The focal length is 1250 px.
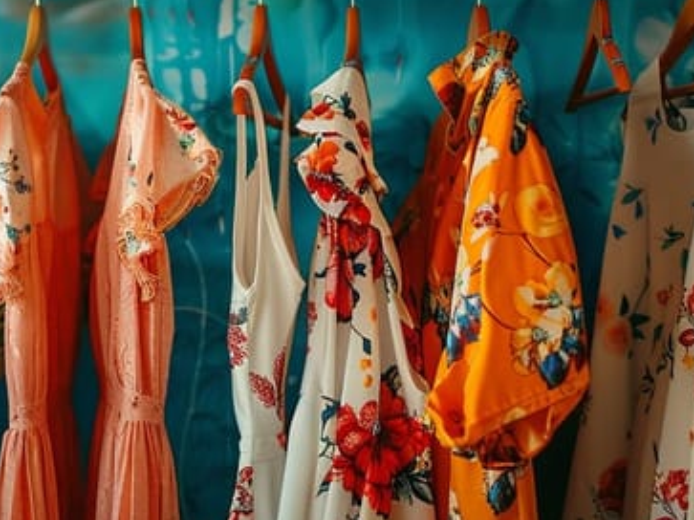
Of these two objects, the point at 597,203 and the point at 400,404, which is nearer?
the point at 400,404

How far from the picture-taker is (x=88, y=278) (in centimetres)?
150

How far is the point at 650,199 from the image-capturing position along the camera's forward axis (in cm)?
158

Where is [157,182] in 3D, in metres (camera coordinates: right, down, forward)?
(-0.20, -0.08, 1.32)

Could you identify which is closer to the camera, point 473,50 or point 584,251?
point 473,50

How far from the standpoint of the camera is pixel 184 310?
5.35ft

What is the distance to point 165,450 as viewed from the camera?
137 cm

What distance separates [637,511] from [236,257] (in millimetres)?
553

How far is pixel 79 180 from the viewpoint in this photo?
1511 mm

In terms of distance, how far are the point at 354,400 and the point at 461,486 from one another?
0.14m

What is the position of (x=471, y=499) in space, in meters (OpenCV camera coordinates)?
(0.12, 0.25, 1.33)

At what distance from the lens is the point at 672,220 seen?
157 centimetres

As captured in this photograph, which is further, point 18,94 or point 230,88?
point 230,88

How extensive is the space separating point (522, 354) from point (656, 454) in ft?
1.06

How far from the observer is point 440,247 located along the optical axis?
4.74 ft

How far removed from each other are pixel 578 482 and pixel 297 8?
681 millimetres

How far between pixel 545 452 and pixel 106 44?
770 millimetres

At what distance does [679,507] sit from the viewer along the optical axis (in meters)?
1.43

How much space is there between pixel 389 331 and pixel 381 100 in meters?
0.39

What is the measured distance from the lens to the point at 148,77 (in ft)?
4.45

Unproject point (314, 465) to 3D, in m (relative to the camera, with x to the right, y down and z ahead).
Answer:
(-0.04, 0.22, 1.35)
